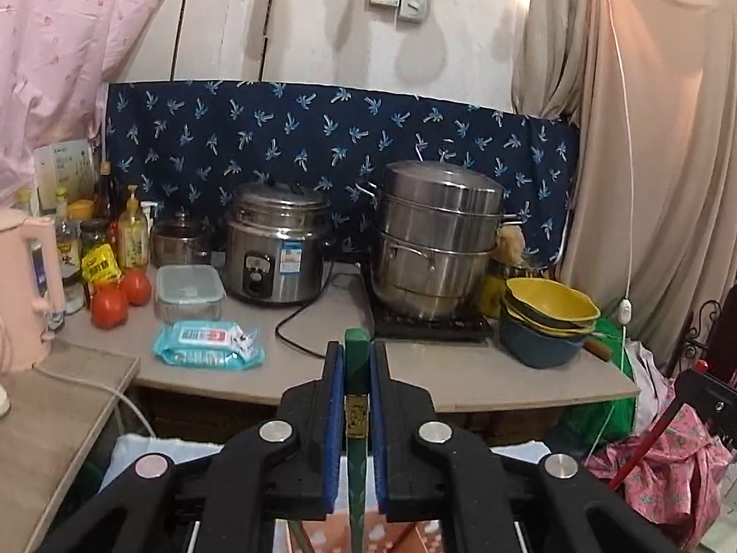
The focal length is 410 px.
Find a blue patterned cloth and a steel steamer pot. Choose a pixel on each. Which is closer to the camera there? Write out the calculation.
Blue patterned cloth: at (188, 140), depth ≈ 107.0 cm
Steel steamer pot: at (437, 212), depth ≈ 80.5 cm
Compare the depths: 80.5 < 107.0
Closer: steel steamer pot
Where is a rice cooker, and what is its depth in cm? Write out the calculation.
Location: (275, 224)
Edge pixels: (226, 241), (324, 247)
Span in the image = √((324 − 226)² + (247 − 241)²) = 98 px
Actual span ≈ 22.5 cm
Distance = focal length × actual span ÷ span in the image = 410 × 22.5 ÷ 98 = 94.1 cm
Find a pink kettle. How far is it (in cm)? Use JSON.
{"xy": [18, 319], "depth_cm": 46.9}
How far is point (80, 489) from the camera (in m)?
0.374
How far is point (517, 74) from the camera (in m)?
1.186
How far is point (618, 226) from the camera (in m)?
1.067
